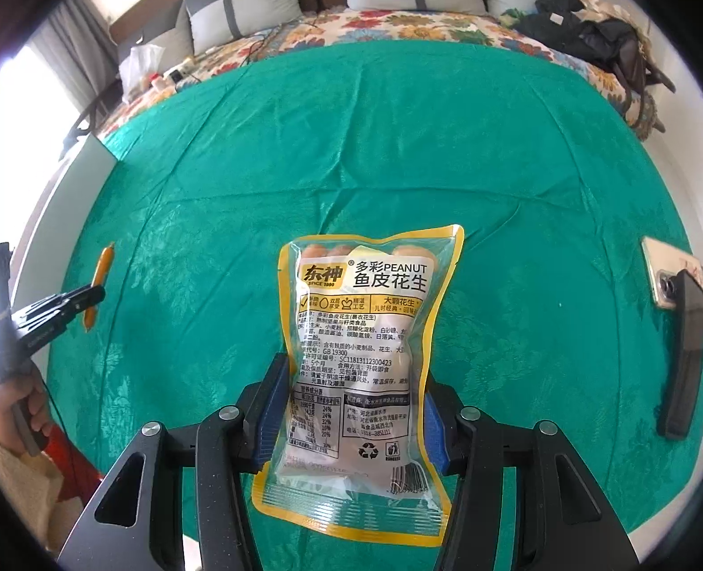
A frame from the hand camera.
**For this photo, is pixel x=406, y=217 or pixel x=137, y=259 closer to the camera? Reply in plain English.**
Pixel x=406, y=217, I think.

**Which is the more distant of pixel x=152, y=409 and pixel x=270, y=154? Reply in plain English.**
Pixel x=270, y=154 is more distant.

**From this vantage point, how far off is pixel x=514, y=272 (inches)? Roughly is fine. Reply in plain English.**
Estimated at 7 inches.

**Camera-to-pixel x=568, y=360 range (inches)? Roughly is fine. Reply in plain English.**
It's 5 inches away.

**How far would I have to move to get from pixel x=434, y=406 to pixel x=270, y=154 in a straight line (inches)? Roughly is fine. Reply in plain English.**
Roughly 11 inches.

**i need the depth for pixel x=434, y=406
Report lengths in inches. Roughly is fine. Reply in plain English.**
About 3 inches.

